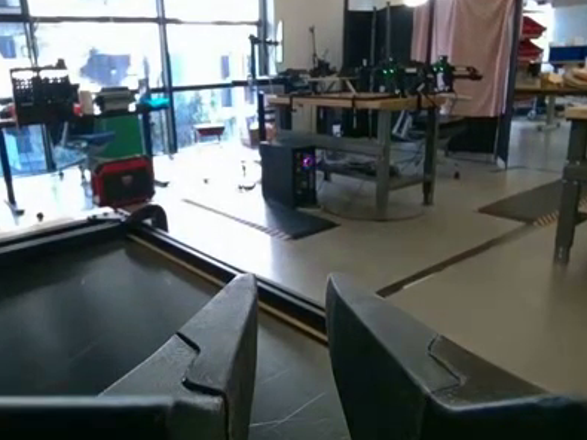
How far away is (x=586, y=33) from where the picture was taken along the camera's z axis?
5.129 m

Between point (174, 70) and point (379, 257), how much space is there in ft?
11.165

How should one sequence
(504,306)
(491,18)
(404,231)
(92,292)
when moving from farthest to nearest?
(491,18), (404,231), (504,306), (92,292)

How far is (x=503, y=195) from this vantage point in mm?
3905

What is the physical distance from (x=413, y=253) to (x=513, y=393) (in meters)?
2.886

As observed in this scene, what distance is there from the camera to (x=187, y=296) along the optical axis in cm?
56.0

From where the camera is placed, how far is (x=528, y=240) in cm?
299.4

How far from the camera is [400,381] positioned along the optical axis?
0.222 ft

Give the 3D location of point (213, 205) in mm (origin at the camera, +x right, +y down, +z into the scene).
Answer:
(-628, -110, 3742)

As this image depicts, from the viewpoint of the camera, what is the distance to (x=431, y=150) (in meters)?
3.719

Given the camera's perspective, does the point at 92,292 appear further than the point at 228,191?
No

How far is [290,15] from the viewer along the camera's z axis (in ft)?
17.572

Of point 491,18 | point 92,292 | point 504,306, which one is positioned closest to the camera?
point 92,292

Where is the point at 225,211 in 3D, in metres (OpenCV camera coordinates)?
(-0.518, -0.061, 3.625)

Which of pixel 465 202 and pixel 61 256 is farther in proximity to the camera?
pixel 465 202

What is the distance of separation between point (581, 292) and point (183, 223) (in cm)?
240.0

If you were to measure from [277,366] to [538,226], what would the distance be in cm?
322.0

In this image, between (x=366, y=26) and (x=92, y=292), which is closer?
(x=92, y=292)

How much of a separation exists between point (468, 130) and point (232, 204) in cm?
265.1

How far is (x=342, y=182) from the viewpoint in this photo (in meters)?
4.378

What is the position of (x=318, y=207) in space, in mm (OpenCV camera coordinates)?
(182, -96, 3714)

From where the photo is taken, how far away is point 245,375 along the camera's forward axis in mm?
81

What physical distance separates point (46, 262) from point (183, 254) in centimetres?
19.6
